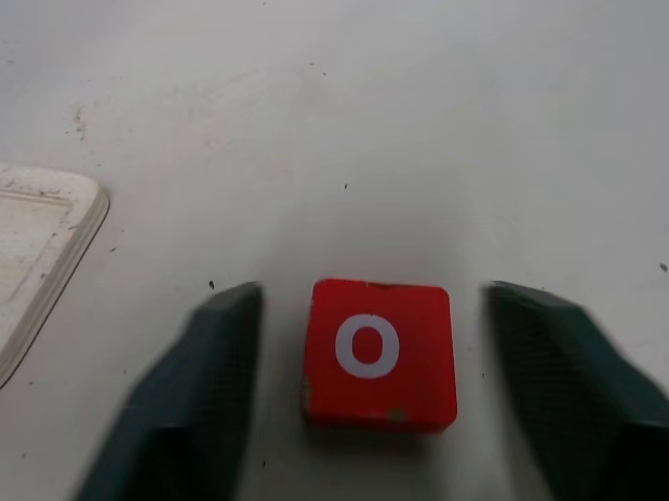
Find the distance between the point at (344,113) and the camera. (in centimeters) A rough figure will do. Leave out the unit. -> 14
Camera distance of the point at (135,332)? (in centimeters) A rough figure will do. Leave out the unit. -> 10
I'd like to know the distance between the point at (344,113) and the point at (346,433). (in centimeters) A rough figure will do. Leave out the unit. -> 10
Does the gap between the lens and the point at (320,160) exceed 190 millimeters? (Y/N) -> N
